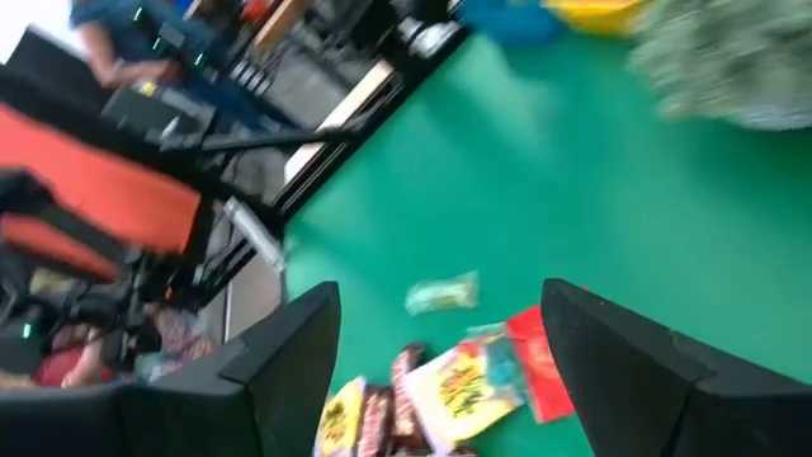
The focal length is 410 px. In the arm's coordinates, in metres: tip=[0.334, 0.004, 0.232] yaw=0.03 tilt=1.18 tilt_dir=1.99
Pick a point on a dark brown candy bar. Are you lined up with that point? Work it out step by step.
Dark brown candy bar: at (407, 433)
Where the gripper would land if it went straight down: (688, 438)
Error right in the image ≈ -0.207 m
Error up in the image ≈ 0.029 m
Image right, in the arm's axes = (cos(yaw), sin(yaw)) = (cos(0.03), sin(0.03)) = (1.000, 0.030)
Image up, in the arm's axes = (-sin(yaw), cos(yaw)) = (-0.030, 1.000)
Move = error right × image right + error up × image up = -0.207 × (1.000, 0.030) + 0.029 × (-0.030, 1.000) = (-0.208, 0.023) m
Goal = tip + move = (0.334, 0.004) + (-0.208, 0.023) = (0.126, 0.027) m
Length of the move = √((-0.208)² + 0.023²) = 0.209 m
Lined up (within 0.02 m)? 0.209 ≥ 0.02, so no
